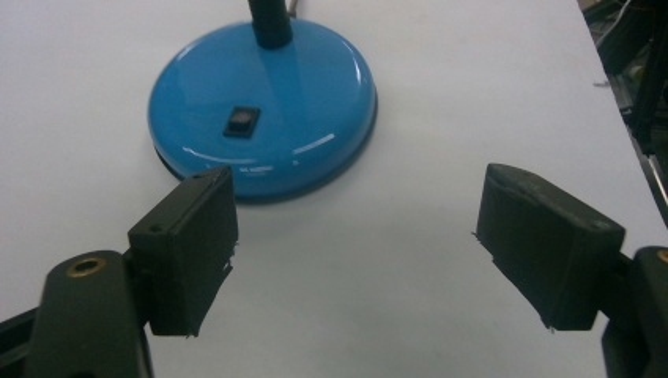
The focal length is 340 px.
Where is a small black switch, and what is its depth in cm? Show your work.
Position in the image: (241, 120)
Edge pixels: (229, 117), (254, 126)
Span in pixels = √((254 − 229)² + (126 − 117)²) = 27 px
Physical span ≈ 1.5 cm
Depth = focal length × physical span ÷ span in pixels = 340 × 1.5 ÷ 27 = 18.9 cm
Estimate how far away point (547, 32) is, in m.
0.25
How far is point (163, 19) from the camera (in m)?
0.28
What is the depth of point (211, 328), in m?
0.15
